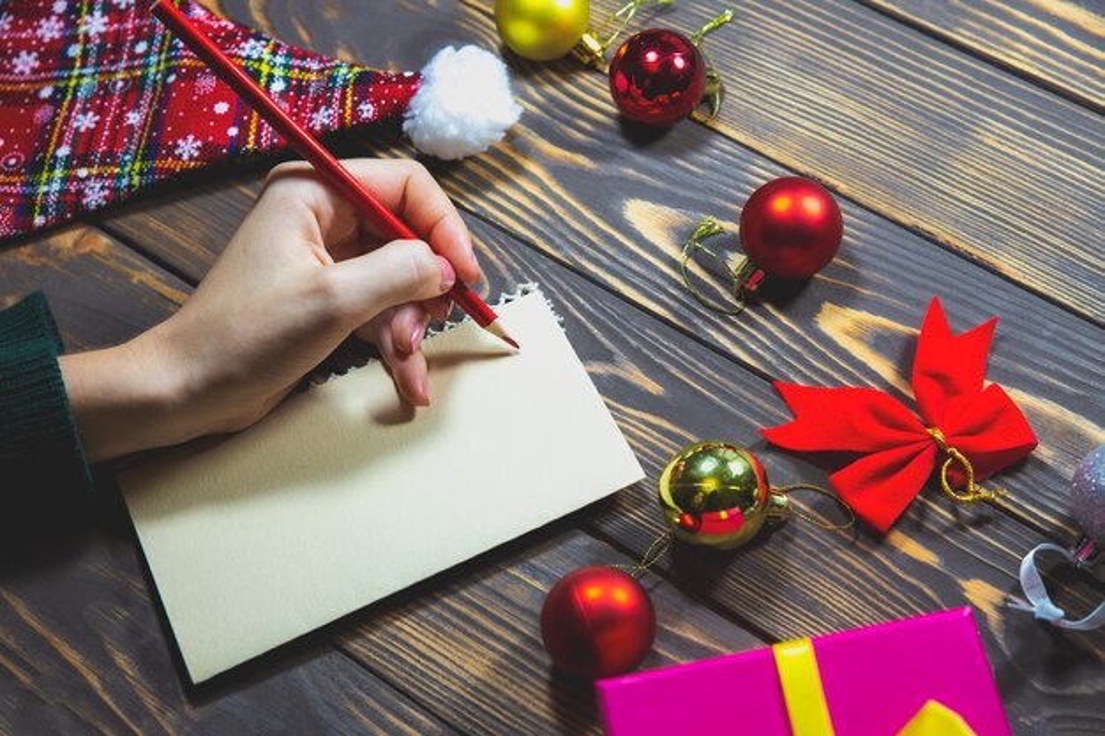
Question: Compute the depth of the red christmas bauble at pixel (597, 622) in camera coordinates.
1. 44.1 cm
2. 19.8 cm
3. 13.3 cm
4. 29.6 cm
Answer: 1. 44.1 cm

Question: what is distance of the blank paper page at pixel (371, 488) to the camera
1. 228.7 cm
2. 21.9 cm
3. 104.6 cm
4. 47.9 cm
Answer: 4. 47.9 cm

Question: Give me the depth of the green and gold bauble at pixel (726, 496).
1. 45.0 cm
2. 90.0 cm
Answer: 1. 45.0 cm

